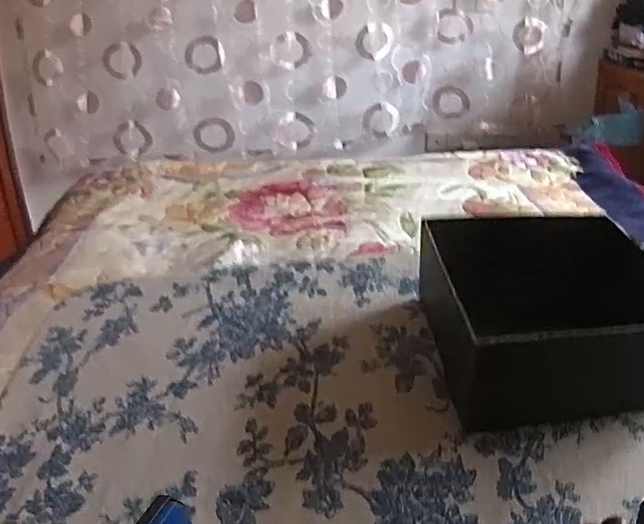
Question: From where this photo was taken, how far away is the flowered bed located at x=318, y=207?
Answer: Roughly 48.4 in

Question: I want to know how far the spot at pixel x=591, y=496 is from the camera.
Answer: Roughly 8.2 in

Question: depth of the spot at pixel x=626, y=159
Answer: Roughly 69.2 in

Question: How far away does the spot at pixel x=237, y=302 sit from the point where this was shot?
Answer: Roughly 14.7 in

